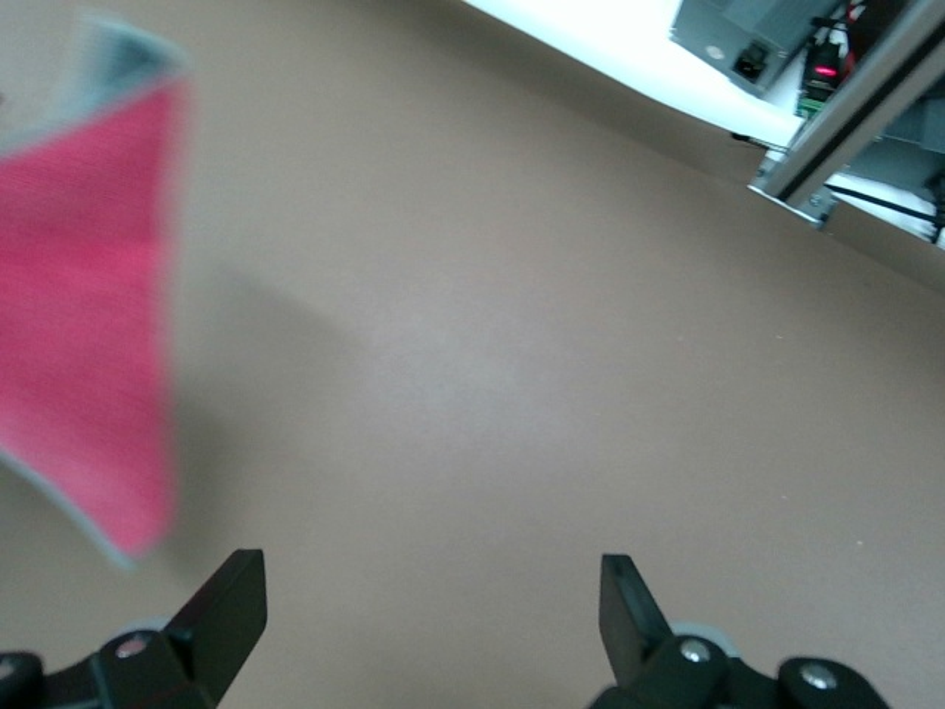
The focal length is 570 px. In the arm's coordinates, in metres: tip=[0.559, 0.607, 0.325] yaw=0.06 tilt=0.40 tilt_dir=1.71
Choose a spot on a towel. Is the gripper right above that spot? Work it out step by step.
Towel: at (83, 177)
Where the gripper would land: (475, 538)
Error right in the picture ≈ -0.199 m
Error up in the picture ≈ 0.190 m
Picture right, in the arm's axes = (cos(yaw), sin(yaw)) = (cos(0.06), sin(0.06)) = (0.998, 0.060)
Picture up, in the arm's axes = (-sin(yaw), cos(yaw)) = (-0.060, 0.998)
Move = error right × picture right + error up × picture up = -0.199 × (0.998, 0.060) + 0.190 × (-0.060, 0.998) = (-0.210, 0.178) m
Goal = tip + move = (0.559, 0.607) + (-0.210, 0.178) = (0.349, 0.785) m
Length of the move = √((-0.210)² + 0.178²) = 0.275 m
Lined up (within 0.02 m)? 0.275 ≥ 0.02, so no
